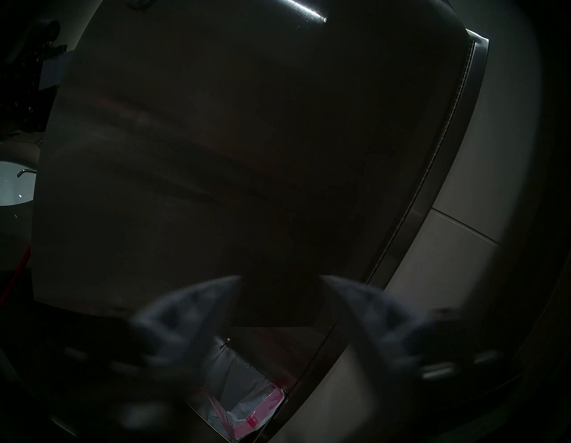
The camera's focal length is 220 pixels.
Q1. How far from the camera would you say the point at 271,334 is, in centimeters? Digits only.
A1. 48

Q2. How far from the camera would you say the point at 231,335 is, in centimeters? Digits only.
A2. 53

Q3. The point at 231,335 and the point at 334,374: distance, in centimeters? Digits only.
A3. 28

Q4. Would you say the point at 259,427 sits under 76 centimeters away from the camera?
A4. Yes.

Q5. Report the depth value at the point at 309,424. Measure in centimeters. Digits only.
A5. 36

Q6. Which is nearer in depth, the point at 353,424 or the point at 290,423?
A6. point at 353,424

